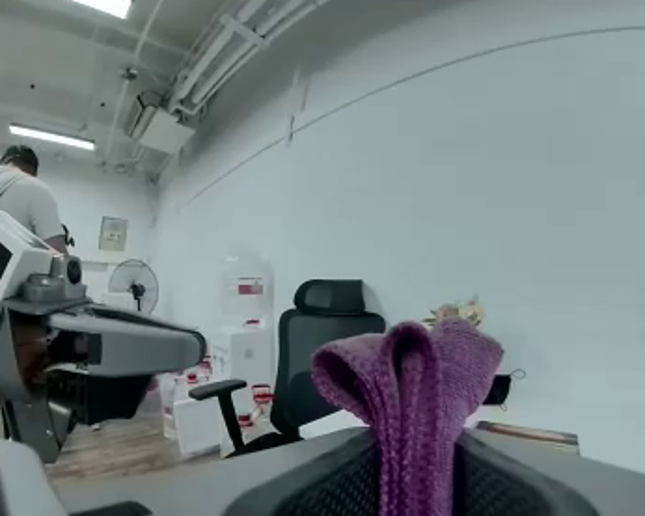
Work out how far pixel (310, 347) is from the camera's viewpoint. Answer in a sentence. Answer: The distance between the lens and pixel (310, 347) is 1.25m.
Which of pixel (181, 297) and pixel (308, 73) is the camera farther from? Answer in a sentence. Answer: Of pixel (181, 297) and pixel (308, 73), the camera is farther from pixel (181, 297).
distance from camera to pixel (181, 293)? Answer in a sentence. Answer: From the lens, pixel (181, 293) is about 3.22m away.
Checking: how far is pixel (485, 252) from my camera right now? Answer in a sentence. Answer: Pixel (485, 252) has a depth from the camera of 0.87m.
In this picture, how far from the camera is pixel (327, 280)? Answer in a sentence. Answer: Pixel (327, 280) is at a depth of 1.36m.
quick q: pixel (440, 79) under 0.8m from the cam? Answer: nope
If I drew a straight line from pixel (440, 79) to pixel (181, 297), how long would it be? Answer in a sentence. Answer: The straight-line distance between pixel (440, 79) and pixel (181, 297) is 3.19m.
